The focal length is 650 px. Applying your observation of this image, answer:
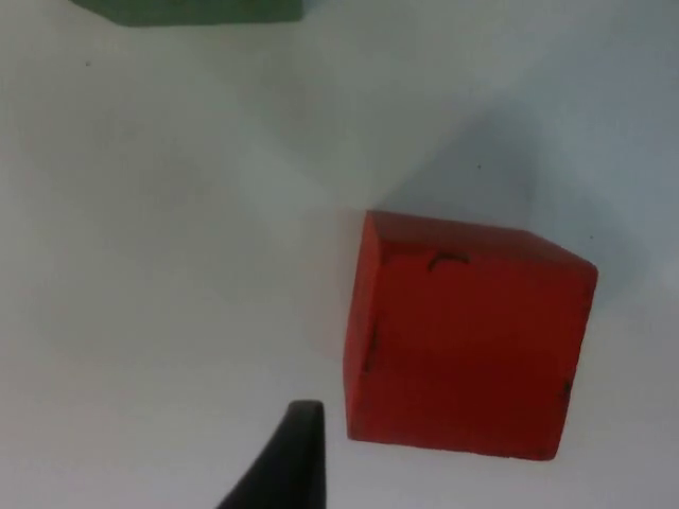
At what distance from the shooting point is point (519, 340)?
145mm

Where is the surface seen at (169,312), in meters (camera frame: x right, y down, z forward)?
(-0.052, 0.014, 0.194)

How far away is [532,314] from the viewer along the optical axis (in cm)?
14.4

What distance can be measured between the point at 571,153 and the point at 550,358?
7.0 cm

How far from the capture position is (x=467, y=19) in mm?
180

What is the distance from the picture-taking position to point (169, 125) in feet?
0.60

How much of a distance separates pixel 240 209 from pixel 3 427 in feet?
0.33

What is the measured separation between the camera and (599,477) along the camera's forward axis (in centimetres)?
20.9

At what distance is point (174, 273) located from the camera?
192mm

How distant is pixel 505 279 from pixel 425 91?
6.7cm

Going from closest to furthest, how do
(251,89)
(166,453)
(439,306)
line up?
(439,306) < (251,89) < (166,453)

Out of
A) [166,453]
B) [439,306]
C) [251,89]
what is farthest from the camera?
[166,453]

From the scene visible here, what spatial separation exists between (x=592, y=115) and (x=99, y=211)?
0.14 metres

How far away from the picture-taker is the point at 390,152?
18.6 centimetres

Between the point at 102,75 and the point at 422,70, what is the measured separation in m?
0.09

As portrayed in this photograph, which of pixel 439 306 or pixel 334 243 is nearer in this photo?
pixel 439 306

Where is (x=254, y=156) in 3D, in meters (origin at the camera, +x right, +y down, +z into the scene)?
(-0.026, -0.031, 0.186)

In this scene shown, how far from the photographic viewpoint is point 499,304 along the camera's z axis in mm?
143

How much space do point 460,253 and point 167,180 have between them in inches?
3.57

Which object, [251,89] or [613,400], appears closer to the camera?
[251,89]

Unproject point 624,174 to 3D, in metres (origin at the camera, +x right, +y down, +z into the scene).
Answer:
(0.081, -0.027, 0.189)

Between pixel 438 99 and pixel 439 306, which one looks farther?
pixel 438 99

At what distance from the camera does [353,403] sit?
150 mm
